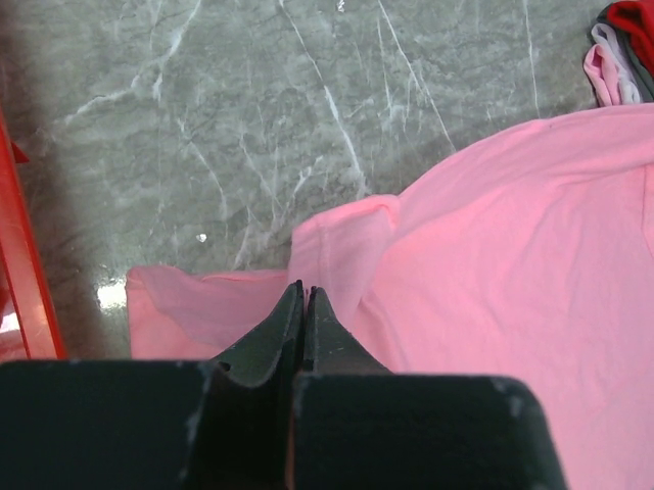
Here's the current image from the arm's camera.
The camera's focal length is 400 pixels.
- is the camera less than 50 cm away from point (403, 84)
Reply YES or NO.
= YES
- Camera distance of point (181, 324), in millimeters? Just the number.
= 276
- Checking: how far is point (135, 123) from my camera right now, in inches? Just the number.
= 12
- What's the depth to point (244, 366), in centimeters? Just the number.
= 8
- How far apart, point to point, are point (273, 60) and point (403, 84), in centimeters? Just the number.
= 13
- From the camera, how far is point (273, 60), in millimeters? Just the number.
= 340
